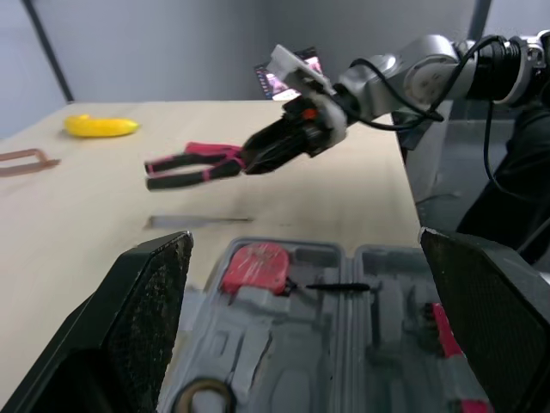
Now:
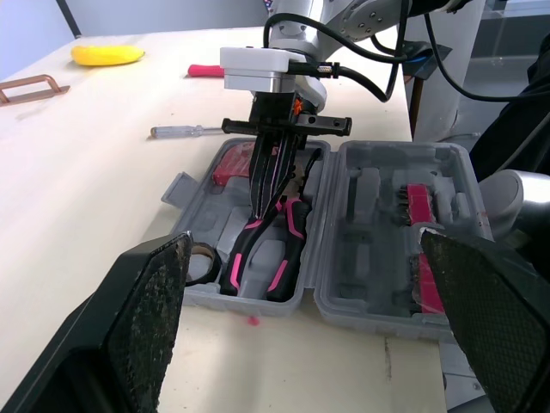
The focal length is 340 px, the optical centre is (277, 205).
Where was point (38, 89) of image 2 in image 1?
[26, 162]
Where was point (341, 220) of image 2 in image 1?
[367, 347]
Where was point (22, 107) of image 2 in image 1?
[7, 181]
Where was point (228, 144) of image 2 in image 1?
[236, 243]
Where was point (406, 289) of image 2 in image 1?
out of view
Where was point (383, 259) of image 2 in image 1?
[420, 400]
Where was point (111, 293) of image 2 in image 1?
on the gripper
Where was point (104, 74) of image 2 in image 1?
[97, 146]
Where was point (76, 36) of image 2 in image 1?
[68, 101]
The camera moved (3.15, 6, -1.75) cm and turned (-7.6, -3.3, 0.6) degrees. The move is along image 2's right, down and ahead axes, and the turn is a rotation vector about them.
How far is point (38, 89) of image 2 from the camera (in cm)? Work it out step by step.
Match in image 1: (26, 162)
Lens distortion: small
With the camera's turn undone = (26, 162) rotated by (7.6, 3.3, -0.6) degrees = (49, 120)
Disparity in y = 120 - 89 = 31 px
Pixels from centre = 120 - 205 = -85 px
Depth = (focal length * move down - pixels from centre * move ahead) / disparity = (340 * 6 - (-85) * (-1.75)) / 31 = (2040 - 148.75) / 31 = 1891.25 / 31 = 61.0 cm
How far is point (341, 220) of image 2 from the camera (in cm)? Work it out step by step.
Match in image 1: (367, 347)
Lens distortion: small
With the camera's turn undone = (367, 347) rotated by (7.6, 3.3, -0.6) degrees = (385, 297)
Disparity in y = 297 - 220 = 77 px
Pixels from centre = 297 - 205 = 92 px
Depth = (focal length * move down - pixels from centre * move ahead) / disparity = (340 * 6 - 92 * (-1.75)) / 77 = (2040 - (-161)) / 77 = 2201 / 77 = 28.6 cm
